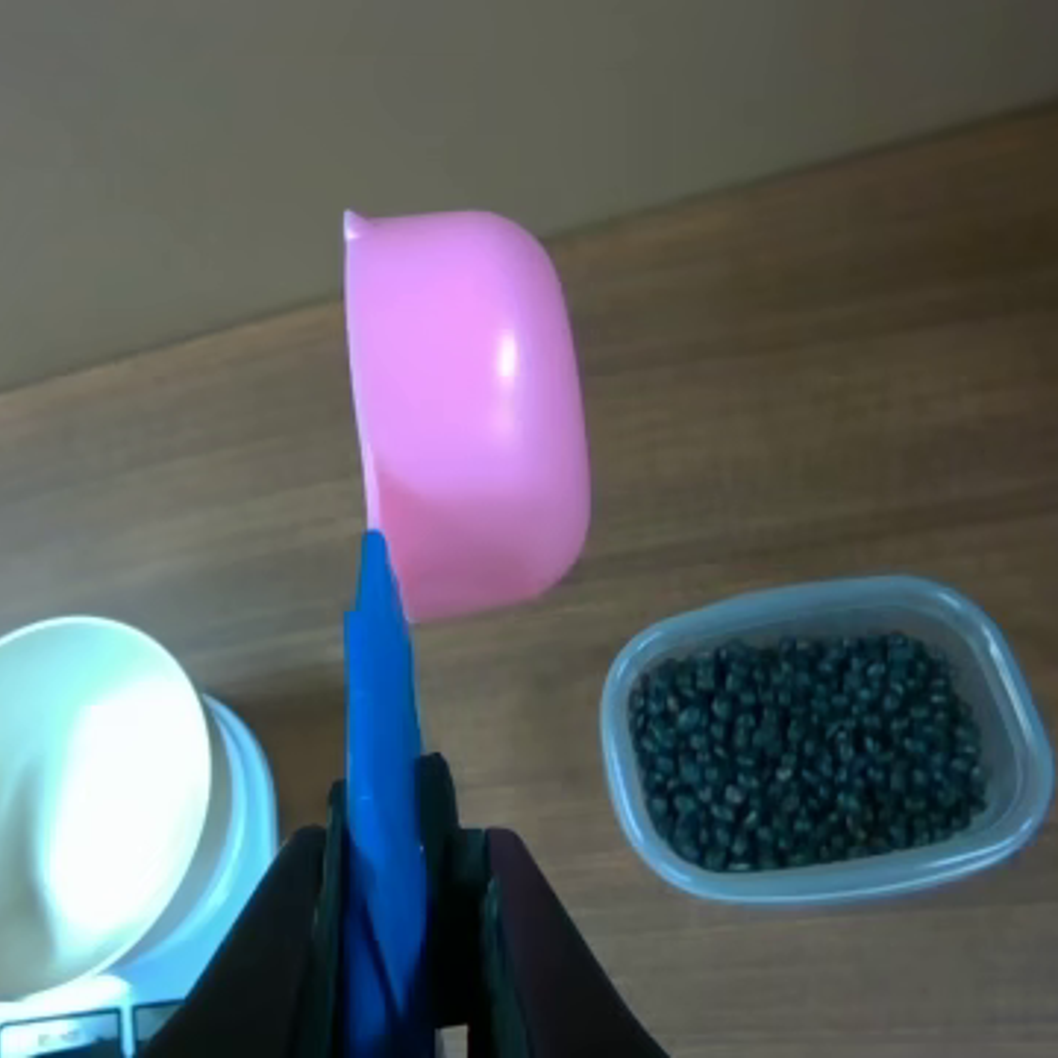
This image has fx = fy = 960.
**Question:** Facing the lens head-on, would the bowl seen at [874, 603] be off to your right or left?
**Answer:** left

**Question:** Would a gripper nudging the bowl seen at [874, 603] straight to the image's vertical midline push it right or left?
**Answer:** left

